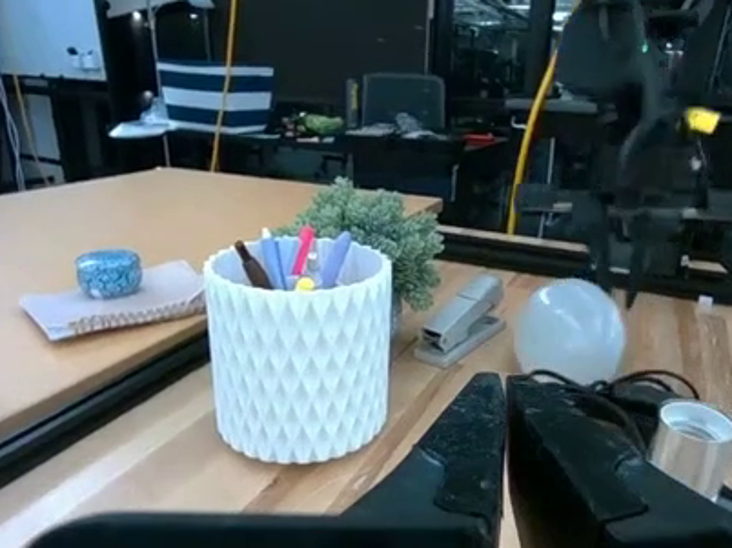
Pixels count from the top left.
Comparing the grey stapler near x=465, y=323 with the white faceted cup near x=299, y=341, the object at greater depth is the grey stapler.
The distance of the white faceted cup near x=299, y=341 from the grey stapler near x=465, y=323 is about 0.225 metres.
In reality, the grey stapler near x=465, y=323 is 0.051 metres wide.
